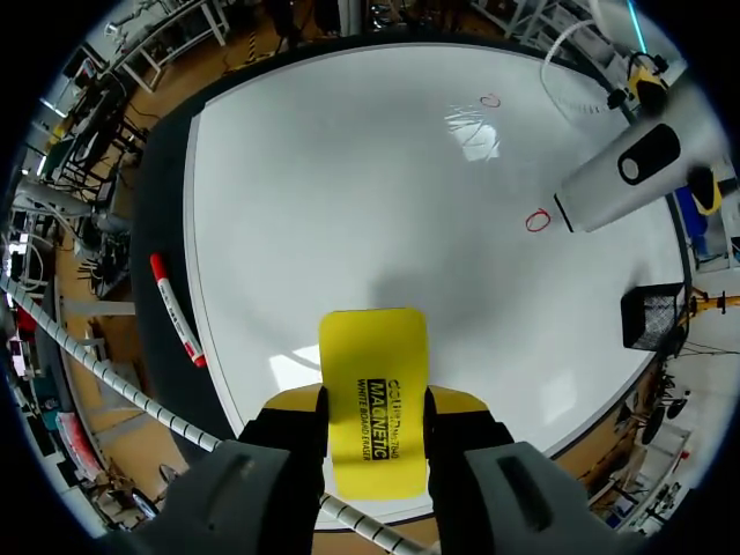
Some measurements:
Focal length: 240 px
* **relative depth the spot at pixel (x=547, y=110) wrt the eraser @ (x=372, y=370):** 10.1 centimetres
* **depth to the spot at pixel (x=276, y=237):** 19.9 centimetres
* **depth order the spot at pixel (x=217, y=337) vs the spot at pixel (x=392, y=472) - farther:** the spot at pixel (x=217, y=337)
* **the spot at pixel (x=334, y=229) depth value:** 20.0 centimetres
* **the spot at pixel (x=495, y=318) depth from viewpoint:** 19.4 centimetres
* **viewer distance to the spot at pixel (x=437, y=149):** 20.8 centimetres
* **direct distance the spot at pixel (x=392, y=472)–the eraser @ (x=372, y=370):** 6.5 centimetres
* **straight-line distance the spot at pixel (x=334, y=229) to the spot at pixel (x=547, y=110):** 34.9 centimetres
